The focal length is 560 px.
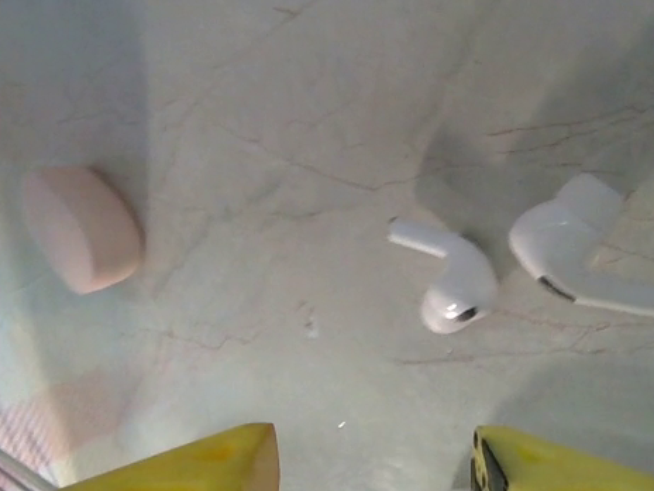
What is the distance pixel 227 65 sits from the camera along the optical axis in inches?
6.69

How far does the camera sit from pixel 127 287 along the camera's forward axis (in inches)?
10.06

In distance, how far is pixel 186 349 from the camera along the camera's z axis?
236 mm

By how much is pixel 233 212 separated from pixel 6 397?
0.36m

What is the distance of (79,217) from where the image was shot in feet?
0.71

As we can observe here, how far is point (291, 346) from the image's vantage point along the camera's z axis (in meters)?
0.19

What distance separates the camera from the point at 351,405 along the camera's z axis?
6.94 inches

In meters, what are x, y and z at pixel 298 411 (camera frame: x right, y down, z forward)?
(-0.010, 0.058, 0.196)

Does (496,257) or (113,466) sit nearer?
(496,257)

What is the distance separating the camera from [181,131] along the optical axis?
0.640ft

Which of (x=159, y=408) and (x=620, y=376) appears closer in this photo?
(x=620, y=376)

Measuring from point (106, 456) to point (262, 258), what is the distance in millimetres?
225

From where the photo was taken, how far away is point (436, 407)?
15.2cm

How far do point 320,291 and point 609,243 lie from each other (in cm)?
8.7

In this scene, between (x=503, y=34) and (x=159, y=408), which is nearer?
(x=503, y=34)

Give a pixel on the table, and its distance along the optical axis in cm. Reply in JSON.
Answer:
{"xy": [276, 74], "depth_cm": 15.7}

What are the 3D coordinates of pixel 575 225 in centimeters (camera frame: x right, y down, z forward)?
(4.9, -0.4, 10.6)
